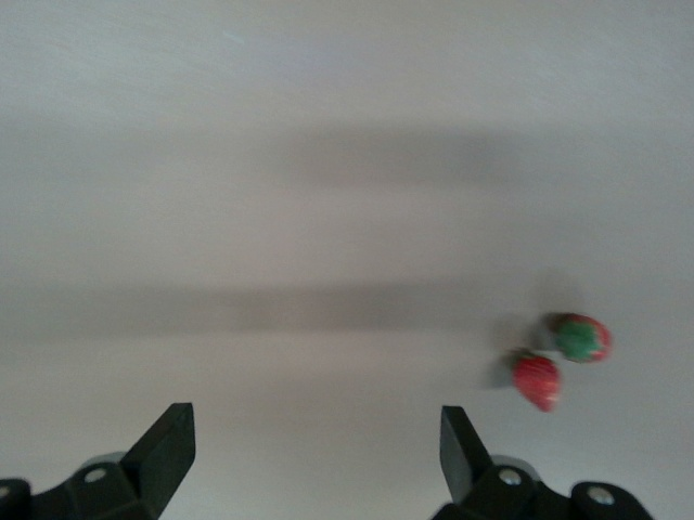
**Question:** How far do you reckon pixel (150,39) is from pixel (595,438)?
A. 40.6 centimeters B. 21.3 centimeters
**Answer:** A.

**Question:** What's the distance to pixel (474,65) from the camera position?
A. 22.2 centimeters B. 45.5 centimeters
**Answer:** A.

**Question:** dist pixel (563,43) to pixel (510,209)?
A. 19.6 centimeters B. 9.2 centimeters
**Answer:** B.

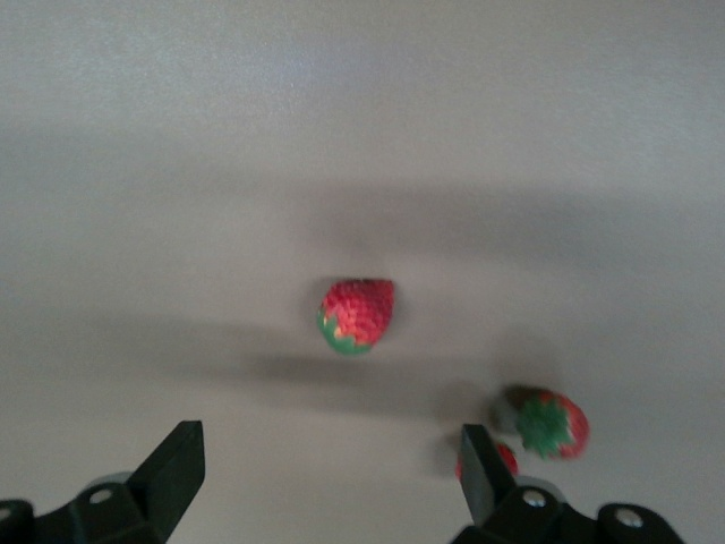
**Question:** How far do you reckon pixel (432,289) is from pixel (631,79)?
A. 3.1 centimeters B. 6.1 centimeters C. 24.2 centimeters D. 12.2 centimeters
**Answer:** D.

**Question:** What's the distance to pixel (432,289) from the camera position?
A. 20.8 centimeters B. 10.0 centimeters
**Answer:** A.

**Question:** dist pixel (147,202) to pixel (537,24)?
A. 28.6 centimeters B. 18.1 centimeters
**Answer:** B.

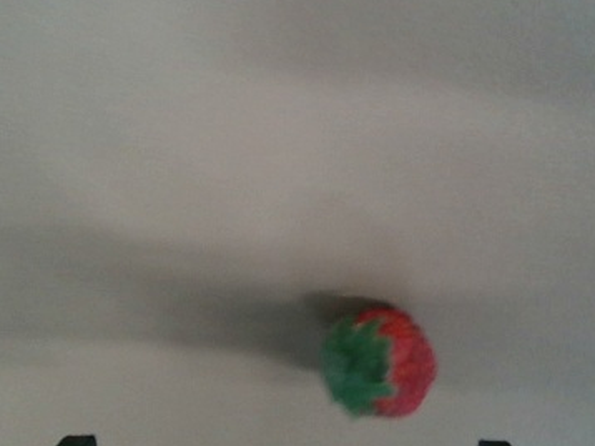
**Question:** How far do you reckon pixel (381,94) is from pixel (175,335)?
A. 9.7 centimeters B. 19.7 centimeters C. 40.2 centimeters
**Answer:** A.

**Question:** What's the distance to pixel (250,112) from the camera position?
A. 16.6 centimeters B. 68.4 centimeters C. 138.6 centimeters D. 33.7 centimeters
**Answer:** A.

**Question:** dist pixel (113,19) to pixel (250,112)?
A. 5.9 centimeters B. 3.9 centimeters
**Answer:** B.

